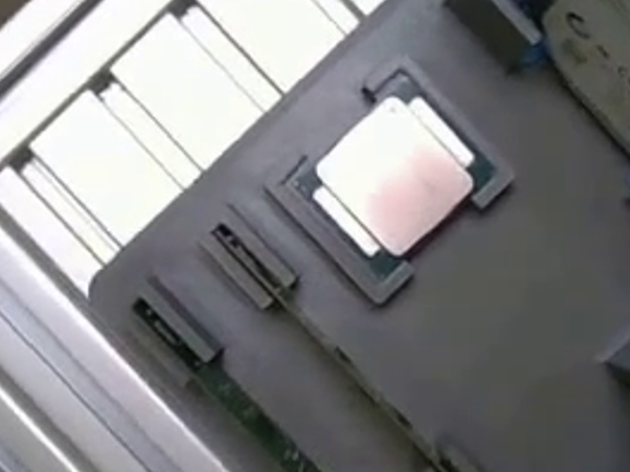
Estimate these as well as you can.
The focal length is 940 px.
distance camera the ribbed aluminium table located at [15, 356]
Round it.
Roughly 34 centimetres.

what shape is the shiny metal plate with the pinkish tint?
roughly square with rounded corners

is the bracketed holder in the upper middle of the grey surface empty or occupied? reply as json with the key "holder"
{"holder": "occupied"}

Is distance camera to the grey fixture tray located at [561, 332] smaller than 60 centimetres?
Yep.

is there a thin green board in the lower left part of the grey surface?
yes, there's a thin green board there.

